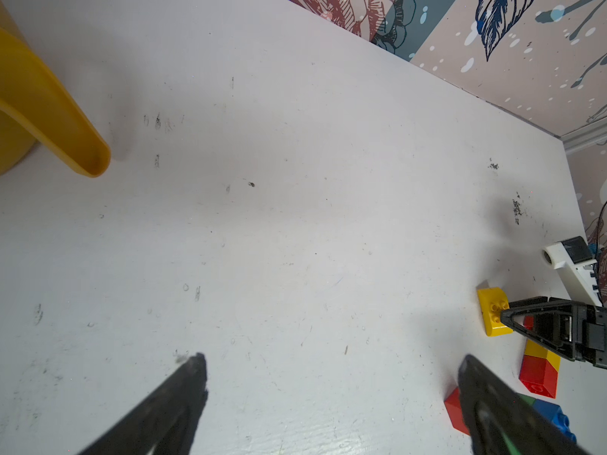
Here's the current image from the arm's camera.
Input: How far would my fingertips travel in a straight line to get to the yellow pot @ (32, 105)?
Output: 18.5 centimeters
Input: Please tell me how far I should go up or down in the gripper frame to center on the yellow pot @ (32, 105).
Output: 7.9 centimeters up
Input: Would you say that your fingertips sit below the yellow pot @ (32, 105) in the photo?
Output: yes
